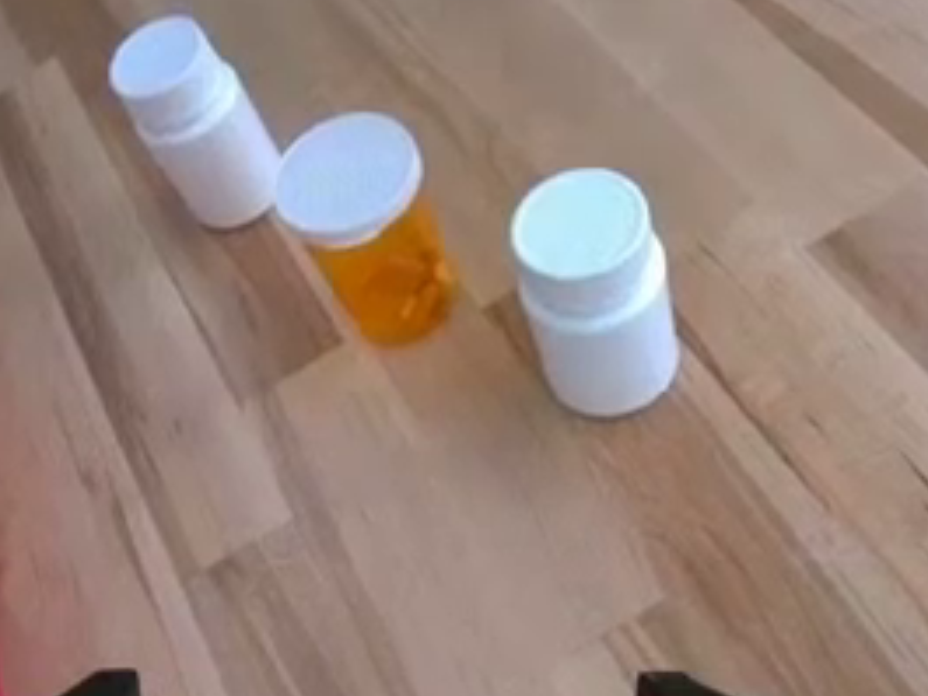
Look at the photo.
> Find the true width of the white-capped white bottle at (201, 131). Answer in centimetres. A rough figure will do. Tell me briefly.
The width across the white-capped white bottle at (201, 131) works out to 4 centimetres.
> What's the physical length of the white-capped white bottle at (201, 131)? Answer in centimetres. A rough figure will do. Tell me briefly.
A ruler laid along the white-capped white bottle at (201, 131) would read about 8 centimetres.
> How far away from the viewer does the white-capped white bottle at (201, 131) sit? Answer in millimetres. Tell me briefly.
The depth of the white-capped white bottle at (201, 131) is 391 millimetres.
